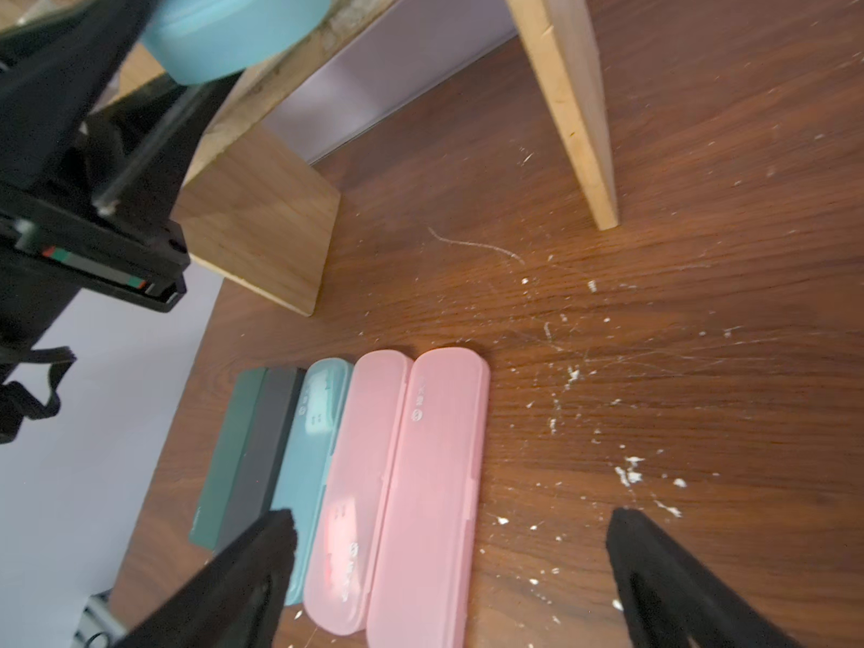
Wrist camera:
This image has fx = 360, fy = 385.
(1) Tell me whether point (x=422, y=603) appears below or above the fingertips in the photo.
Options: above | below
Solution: below
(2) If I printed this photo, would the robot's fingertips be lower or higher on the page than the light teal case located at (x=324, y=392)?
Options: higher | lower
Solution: lower
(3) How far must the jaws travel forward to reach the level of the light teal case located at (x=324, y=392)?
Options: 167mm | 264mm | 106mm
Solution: 264mm
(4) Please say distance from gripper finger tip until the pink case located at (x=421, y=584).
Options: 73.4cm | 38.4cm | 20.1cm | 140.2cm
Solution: 20.1cm
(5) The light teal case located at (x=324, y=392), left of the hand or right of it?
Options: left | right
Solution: left
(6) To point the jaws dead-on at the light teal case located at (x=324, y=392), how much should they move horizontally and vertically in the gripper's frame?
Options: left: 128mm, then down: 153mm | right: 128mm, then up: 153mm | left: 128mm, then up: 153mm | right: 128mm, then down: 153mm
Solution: left: 128mm, then down: 153mm
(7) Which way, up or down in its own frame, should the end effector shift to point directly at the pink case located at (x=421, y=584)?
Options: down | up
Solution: down
